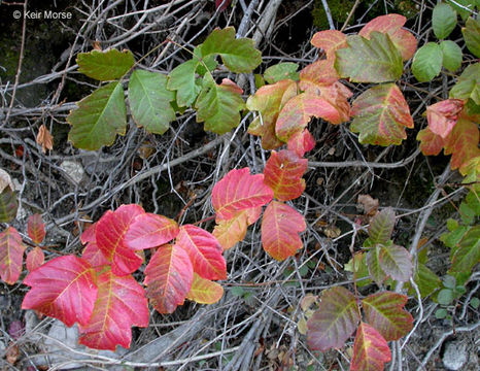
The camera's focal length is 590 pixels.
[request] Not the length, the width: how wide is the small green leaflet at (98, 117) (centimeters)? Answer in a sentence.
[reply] The width across the small green leaflet at (98, 117) works out to 4.6 centimetres.
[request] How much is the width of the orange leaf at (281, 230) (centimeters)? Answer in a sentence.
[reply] The true width of the orange leaf at (281, 230) is 3.2 centimetres.
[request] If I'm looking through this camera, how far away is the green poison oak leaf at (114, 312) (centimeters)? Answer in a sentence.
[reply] From the viewpoint of this photo, the green poison oak leaf at (114, 312) is 44.2 centimetres away.
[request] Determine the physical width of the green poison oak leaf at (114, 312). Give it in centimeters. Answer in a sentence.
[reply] The green poison oak leaf at (114, 312) measures 4.2 centimetres across.
